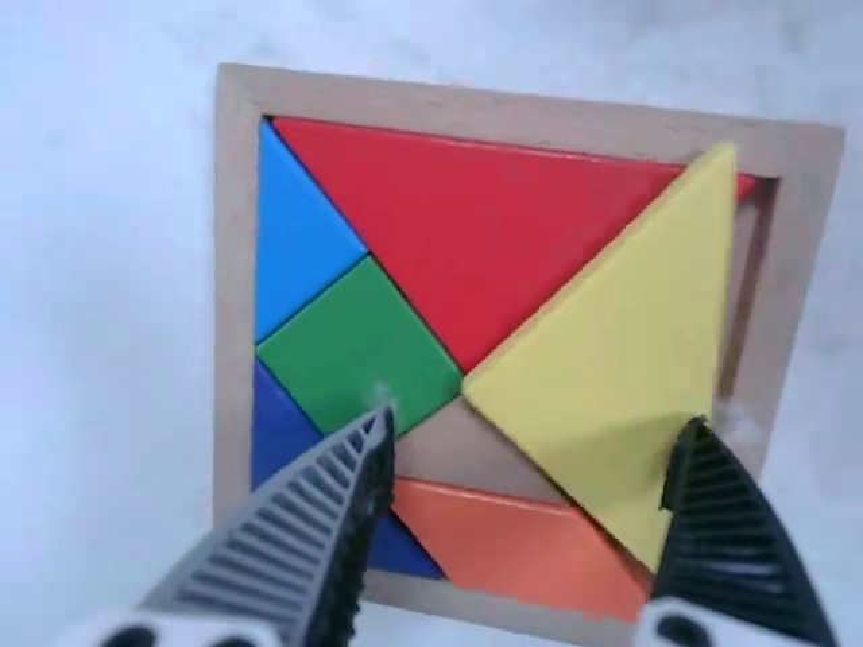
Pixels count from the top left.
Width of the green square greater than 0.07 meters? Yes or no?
No.
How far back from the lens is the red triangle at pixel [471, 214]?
0.124 meters.
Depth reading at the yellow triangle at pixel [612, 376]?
0.124 meters.
